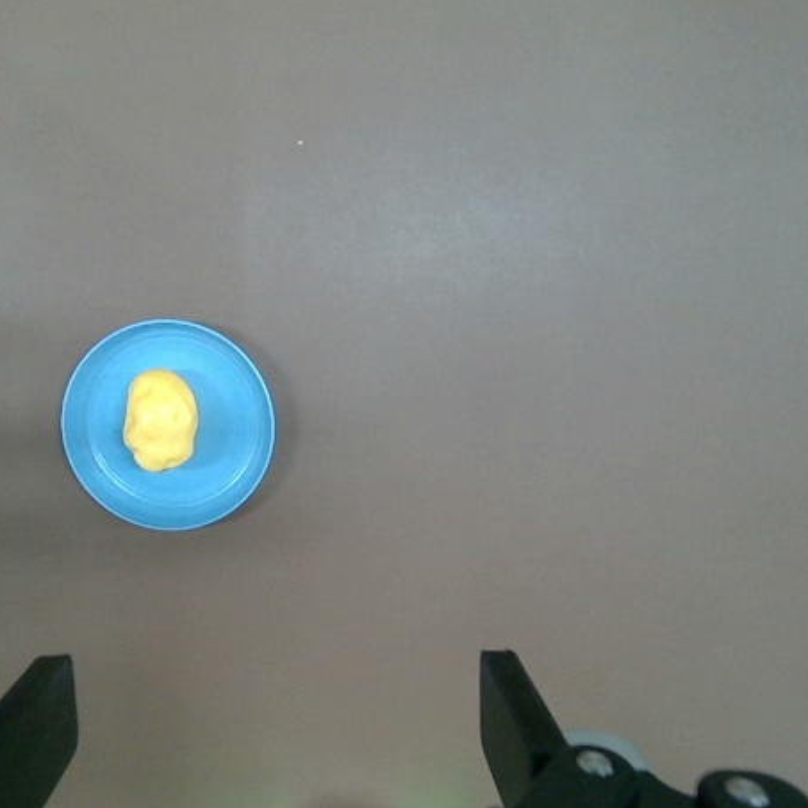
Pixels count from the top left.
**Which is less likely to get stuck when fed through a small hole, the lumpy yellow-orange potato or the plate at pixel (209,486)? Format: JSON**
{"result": "the lumpy yellow-orange potato"}

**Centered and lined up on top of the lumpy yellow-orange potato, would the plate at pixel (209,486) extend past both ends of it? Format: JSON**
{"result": "yes"}

